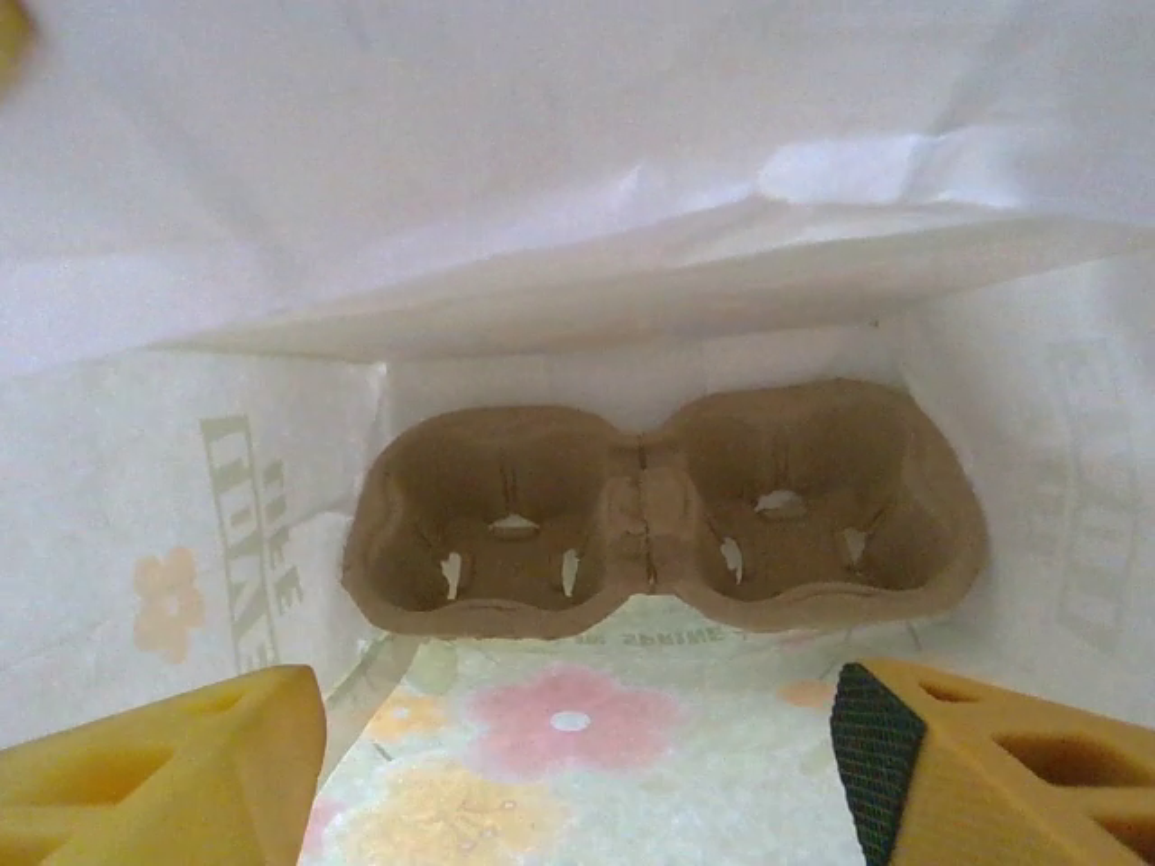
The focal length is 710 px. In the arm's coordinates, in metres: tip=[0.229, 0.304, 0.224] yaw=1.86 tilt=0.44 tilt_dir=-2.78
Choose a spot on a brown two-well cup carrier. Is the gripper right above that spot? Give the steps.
Brown two-well cup carrier: at (659, 506)
Spot straight below the gripper: (595, 527)
Gap right in the picture ≈ 0.023 m
Gap up in the picture ≈ 0.008 m
Picture right, in the arm's axes = (cos(yaw), sin(yaw)) = (cos(1.86), sin(1.86)) = (-0.285, 0.958)
Picture up, in the arm's axes = (-sin(yaw), cos(yaw)) = (-0.958, -0.285)
Move = gap right · picture right + gap up · picture up = 0.023 · (-0.285, 0.958) + 0.008 · (-0.958, -0.285) = (-0.014, 0.020) m
Target = tip + move = (0.229, 0.304) + (-0.014, 0.020) = (0.215, 0.324) m
Distance to move = √((-0.014)² + 0.020²) = 0.024 m
Lined up (within 0.02 m)? 0.024 ≥ 0.02, so no
